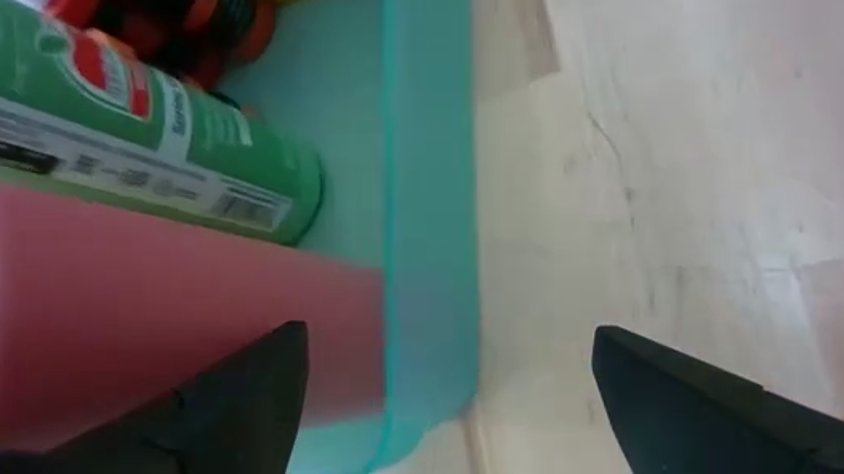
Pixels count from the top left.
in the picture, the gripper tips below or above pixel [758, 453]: Above.
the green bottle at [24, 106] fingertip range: 12.5 cm.
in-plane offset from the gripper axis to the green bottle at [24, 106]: Left by 10.9 cm and up by 4.6 cm.
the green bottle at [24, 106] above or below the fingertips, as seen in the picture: Above.
